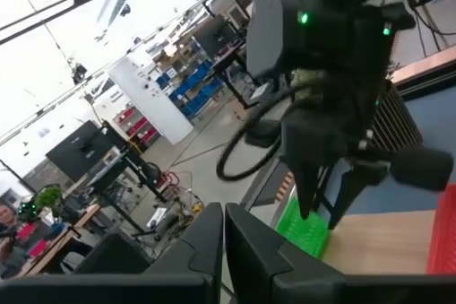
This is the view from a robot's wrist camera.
The lateral correction needed for the green basket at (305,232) is to the right.
The green basket lies ahead of the gripper tips, along the gripper axis, by two hundred thirty-eight millimetres.
